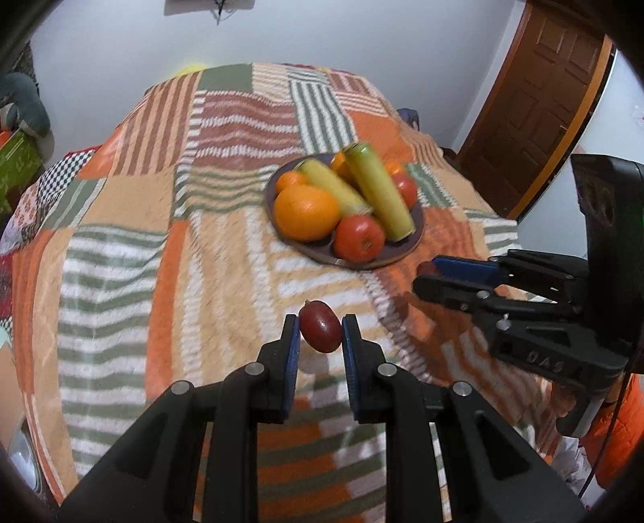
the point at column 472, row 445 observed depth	42 millimetres
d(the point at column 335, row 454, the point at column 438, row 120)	2154 millimetres
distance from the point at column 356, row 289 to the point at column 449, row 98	2014 millimetres
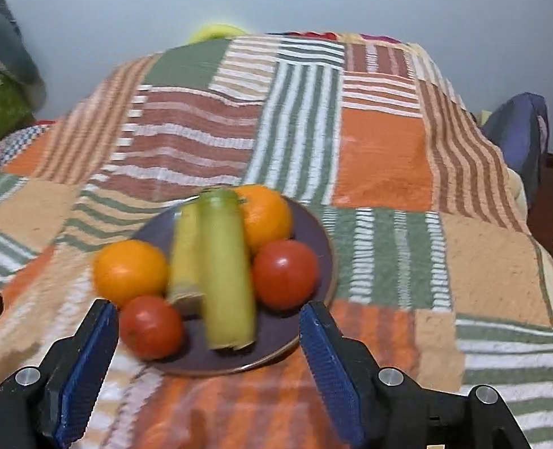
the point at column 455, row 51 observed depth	1108 millimetres
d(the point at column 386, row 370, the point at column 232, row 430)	145 millimetres
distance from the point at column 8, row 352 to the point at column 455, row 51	1503 millimetres
